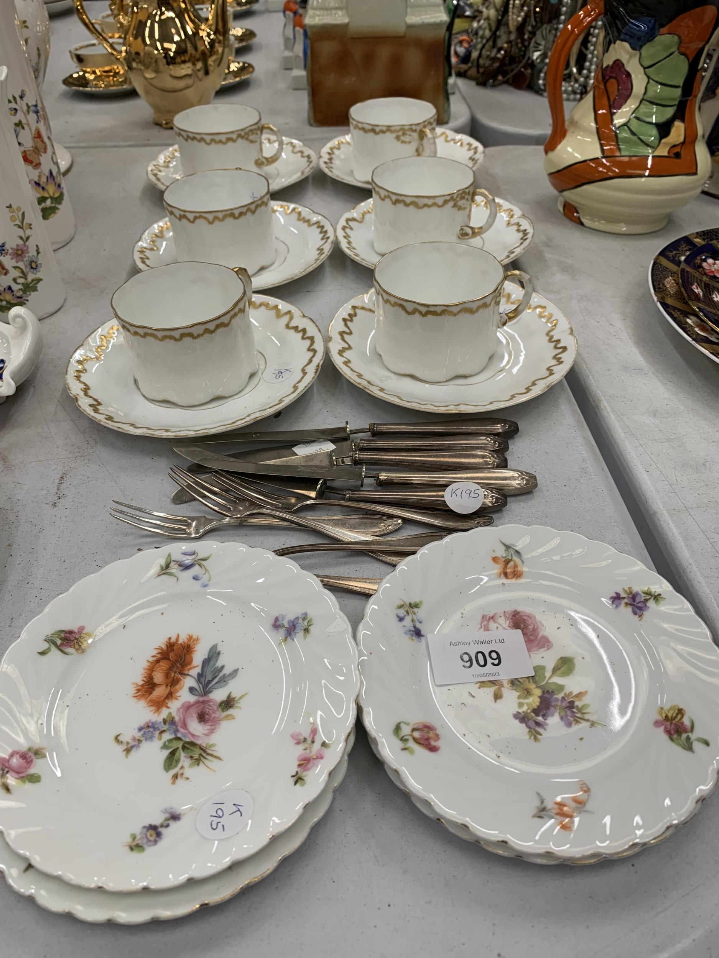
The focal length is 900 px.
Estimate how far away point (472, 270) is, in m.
0.476
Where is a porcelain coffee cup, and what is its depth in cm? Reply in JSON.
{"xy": [441, 309], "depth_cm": 42.4}
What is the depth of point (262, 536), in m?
0.410
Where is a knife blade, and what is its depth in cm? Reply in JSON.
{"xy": [267, 466], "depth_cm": 42.1}
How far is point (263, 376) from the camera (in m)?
0.459
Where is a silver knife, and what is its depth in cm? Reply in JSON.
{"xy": [371, 427], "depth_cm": 44.0}
